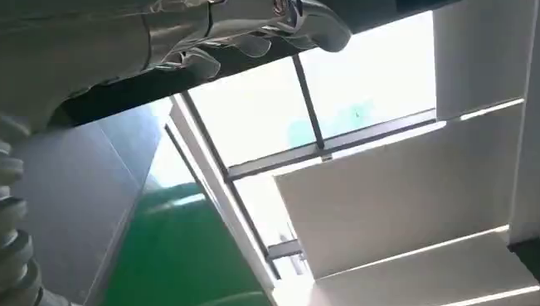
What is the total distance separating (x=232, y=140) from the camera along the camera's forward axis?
97.90 inches

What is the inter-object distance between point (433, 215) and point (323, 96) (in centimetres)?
132.3

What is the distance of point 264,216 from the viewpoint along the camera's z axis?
2.641m

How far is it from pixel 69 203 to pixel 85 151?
77 mm

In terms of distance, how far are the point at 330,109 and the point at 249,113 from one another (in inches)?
21.61

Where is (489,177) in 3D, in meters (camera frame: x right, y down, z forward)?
(1.631, 0.184, 2.707)

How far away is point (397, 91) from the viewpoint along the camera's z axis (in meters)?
2.420

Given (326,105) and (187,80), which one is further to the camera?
(326,105)

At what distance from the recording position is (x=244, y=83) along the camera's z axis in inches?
89.99

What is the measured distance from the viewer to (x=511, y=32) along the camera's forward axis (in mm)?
2173

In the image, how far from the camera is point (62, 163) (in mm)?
372

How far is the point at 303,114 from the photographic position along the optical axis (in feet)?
7.979

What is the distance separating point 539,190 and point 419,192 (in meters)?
0.913

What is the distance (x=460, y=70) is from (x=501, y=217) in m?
1.377

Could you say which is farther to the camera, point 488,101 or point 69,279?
point 488,101

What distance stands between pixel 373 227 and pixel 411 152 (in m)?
0.667

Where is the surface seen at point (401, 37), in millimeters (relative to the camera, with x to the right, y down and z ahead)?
(802, -709, 2206)

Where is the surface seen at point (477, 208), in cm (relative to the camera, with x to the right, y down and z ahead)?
(161.1, 43.1, 283.9)

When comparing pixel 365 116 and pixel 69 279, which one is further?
pixel 365 116

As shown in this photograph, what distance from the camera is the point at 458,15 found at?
6.867 ft

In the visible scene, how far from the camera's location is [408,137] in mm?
2458
